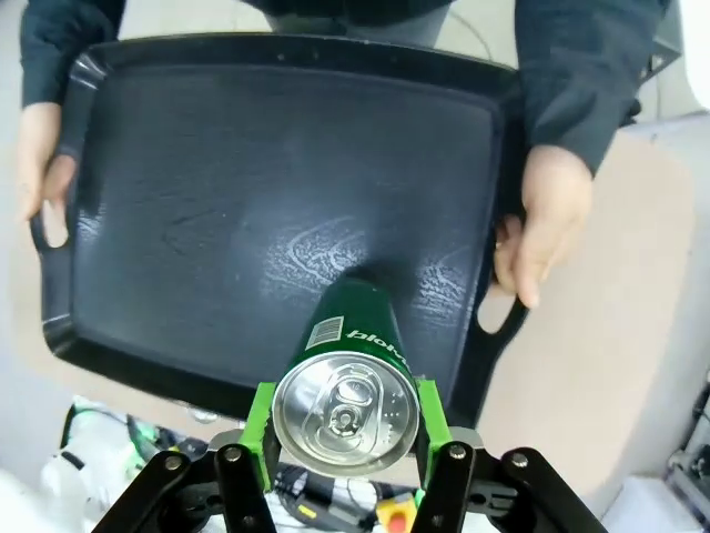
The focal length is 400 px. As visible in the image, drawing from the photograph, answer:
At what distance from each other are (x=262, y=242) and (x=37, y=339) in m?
0.647

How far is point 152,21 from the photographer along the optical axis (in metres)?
1.282

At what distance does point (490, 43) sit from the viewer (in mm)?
1220

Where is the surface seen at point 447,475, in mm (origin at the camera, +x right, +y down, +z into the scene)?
(22, 48, 88)

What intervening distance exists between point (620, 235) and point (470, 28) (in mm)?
1056

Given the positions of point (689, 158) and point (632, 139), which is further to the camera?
point (689, 158)

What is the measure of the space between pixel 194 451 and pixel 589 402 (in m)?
0.761

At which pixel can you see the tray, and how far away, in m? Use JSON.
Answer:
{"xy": [221, 200], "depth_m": 0.300}

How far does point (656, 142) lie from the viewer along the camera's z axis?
1277 mm

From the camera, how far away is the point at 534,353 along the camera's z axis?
53.5 cm

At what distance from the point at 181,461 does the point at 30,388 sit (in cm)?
247.4

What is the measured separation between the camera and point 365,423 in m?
0.116

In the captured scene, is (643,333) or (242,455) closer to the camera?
(242,455)

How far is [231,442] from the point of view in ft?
0.345

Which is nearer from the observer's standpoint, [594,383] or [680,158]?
[594,383]

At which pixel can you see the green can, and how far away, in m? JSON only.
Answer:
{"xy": [346, 389], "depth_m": 0.116}

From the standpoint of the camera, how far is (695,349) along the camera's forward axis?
141.8 centimetres

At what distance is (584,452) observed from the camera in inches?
22.08

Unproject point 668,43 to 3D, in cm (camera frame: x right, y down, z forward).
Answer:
(95.2, -70.5, 80.6)
